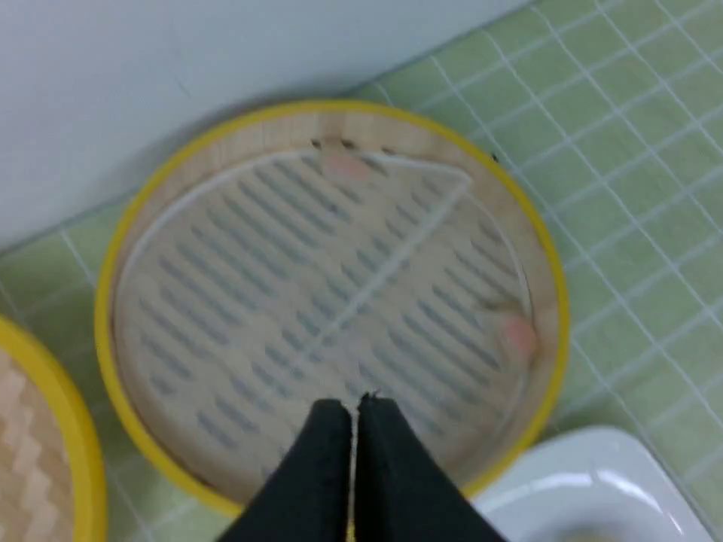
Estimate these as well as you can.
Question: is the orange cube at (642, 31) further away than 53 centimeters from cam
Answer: I can't see the orange cube here.

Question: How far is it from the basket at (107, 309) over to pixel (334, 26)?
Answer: ~19.6 centimeters

